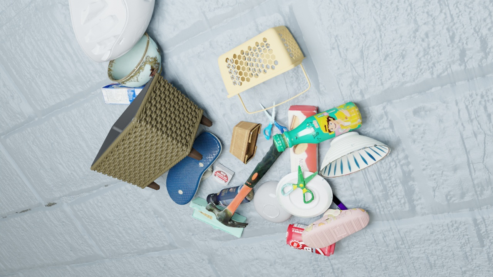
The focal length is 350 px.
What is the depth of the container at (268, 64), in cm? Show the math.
Endpoints: (227, 95), (304, 57)
Actual size: about 20.6 cm
Size in pixels = sqrt((304 - 227)^2 + (95 - 57)^2) = 86 px
Distance from the camera = focal length * actual size / size in pixels = 350 * 20.6 / 86 = 83.8 cm
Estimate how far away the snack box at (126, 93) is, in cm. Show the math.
Endpoints: (101, 89), (142, 90)
Actual size: about 12.2 cm
Size in pixels = sqrt((142 - 101)^2 + (90 - 89)^2) = 41 px
Distance from the camera = focal length * actual size / size in pixels = 350 * 12.2 / 41 = 104.1 cm
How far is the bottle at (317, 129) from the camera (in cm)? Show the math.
Endpoints: (273, 144), (359, 112)
Actual size: about 22.1 cm
Size in pixels = sqrt((359 - 273)^2 + (144 - 112)^2) = 92 px
Distance from the camera = focal length * actual size / size in pixels = 350 * 22.1 / 92 = 84.1 cm
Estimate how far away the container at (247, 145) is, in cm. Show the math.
Endpoints: (251, 122), (243, 163)
Actual size: about 11.8 cm
Size in pixels = sqrt((251 - 243)^2 + (163 - 122)^2) = 42 px
Distance from the camera = focal length * actual size / size in pixels = 350 * 11.8 / 42 = 98.3 cm
